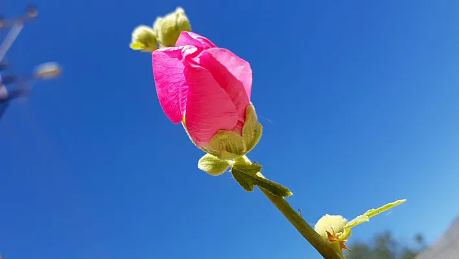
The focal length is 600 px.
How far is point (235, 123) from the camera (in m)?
0.201
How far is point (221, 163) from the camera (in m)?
0.210
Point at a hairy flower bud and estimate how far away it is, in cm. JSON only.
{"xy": [171, 27], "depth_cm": 23.3}
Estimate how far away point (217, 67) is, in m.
0.190
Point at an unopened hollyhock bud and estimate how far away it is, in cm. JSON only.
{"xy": [207, 95], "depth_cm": 19.1}
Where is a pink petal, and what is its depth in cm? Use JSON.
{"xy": [207, 106], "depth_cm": 19.4}
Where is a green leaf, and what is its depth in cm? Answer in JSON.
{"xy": [257, 179], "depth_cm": 19.7}
